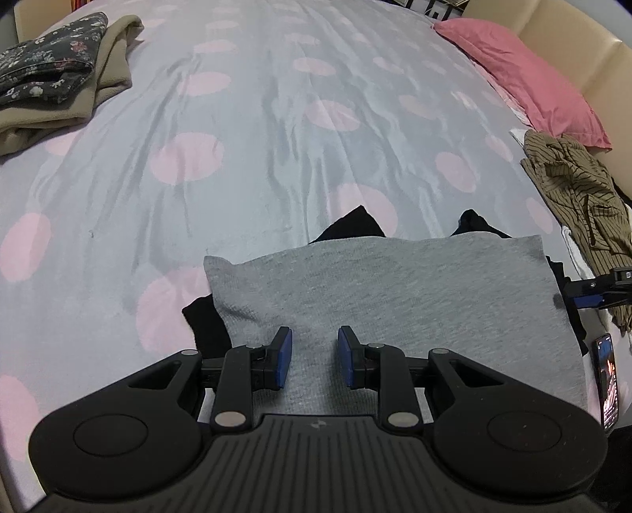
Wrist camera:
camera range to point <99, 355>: 6 inches.
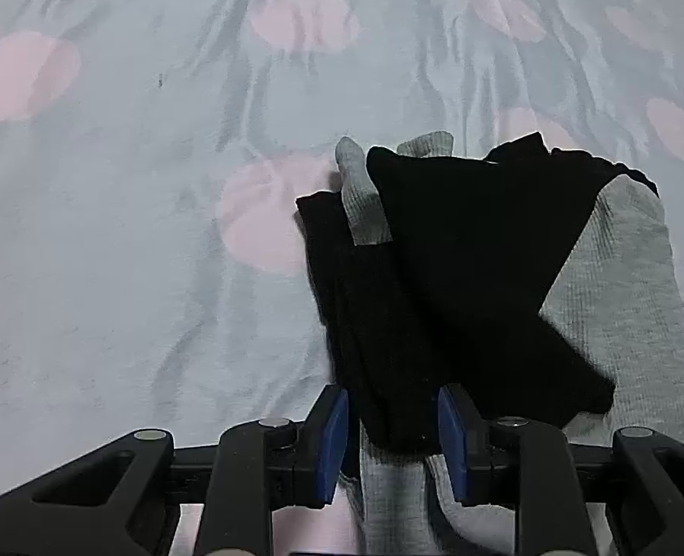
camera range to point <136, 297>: 9 inches.
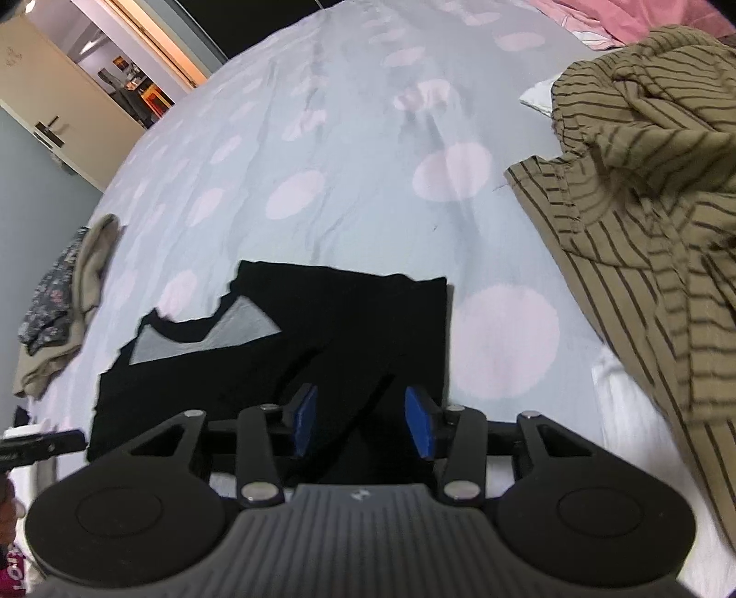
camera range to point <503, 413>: 7 inches.
